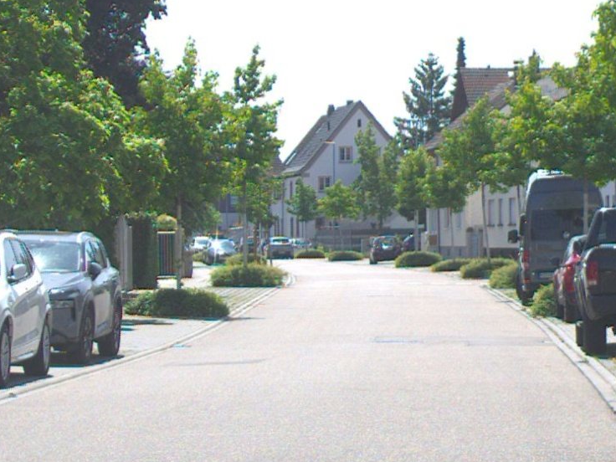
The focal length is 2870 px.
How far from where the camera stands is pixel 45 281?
31.6m

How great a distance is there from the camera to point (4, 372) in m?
30.2

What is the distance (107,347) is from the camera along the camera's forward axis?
36652mm

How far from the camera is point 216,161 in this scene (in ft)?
191

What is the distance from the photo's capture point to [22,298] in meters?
30.3

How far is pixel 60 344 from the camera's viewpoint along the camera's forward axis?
32487mm

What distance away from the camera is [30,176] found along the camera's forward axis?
4868 centimetres

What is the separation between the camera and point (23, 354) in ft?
98.5

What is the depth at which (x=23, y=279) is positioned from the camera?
3097 centimetres
